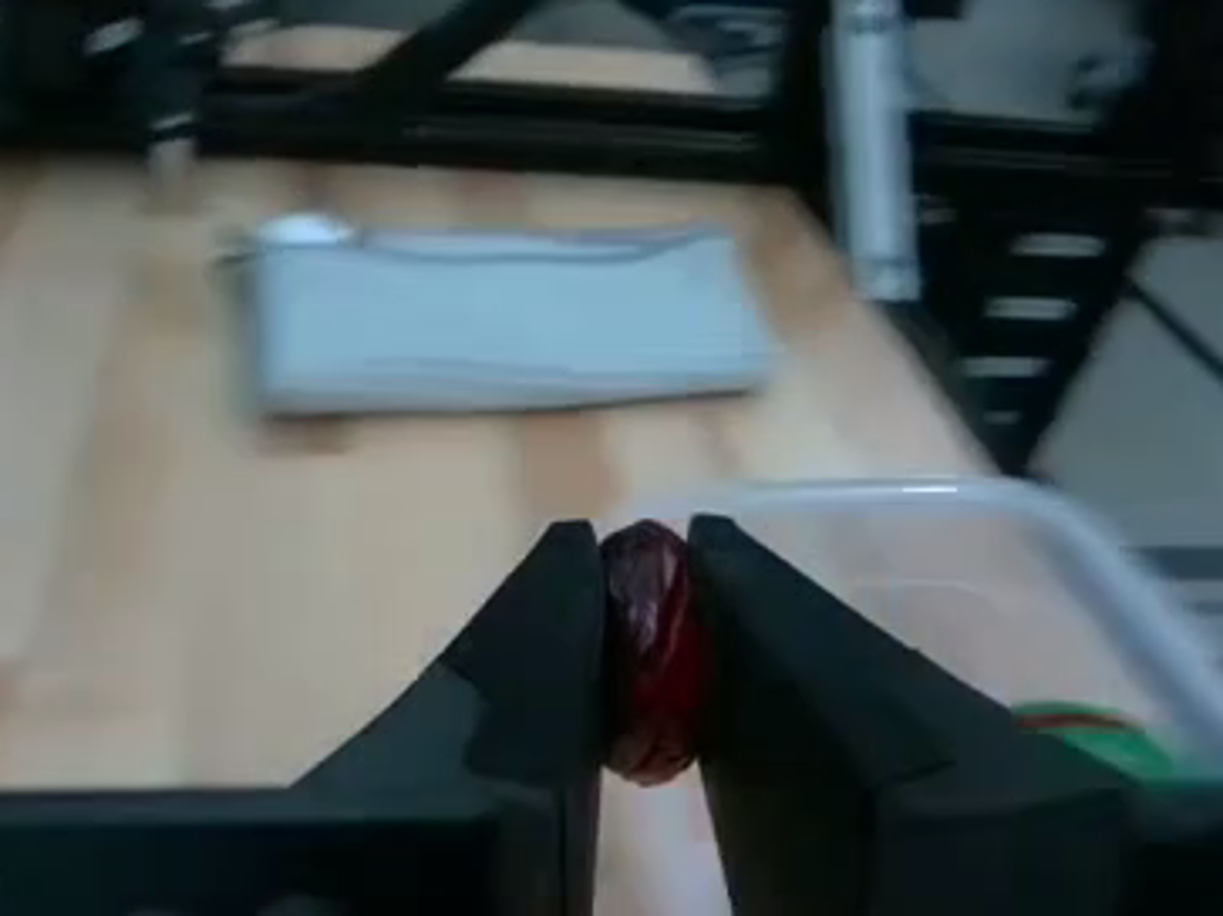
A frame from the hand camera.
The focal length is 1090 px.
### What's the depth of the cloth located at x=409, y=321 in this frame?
15.5 in.

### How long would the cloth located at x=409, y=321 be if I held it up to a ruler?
7.6 in.

